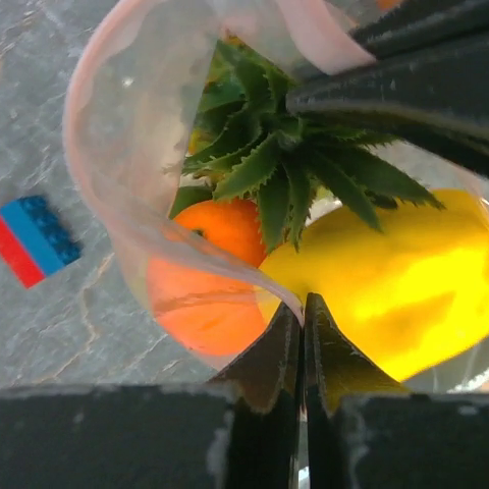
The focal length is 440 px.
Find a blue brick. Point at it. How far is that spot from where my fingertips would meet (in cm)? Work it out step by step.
Where the fingertips would meet: pixel (303, 301), depth ~ 14.9 cm
Blue brick: pixel (28, 216), depth ~ 34.3 cm
Ahead = object depth - fingertip depth = 34.3 - 14.9 = 19.4 cm
Right of the fingertips ~ -21.9 cm
Down from the fingertips ~ -4.2 cm
Total distance = sqrt(ahead**2 + right**2 + down**2) = sqrt(19.4**2 + (-21.9)**2 + (-4.2)**2) = 29.6 cm
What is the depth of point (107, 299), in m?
0.39
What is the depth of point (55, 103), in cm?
35.6
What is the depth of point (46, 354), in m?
0.40
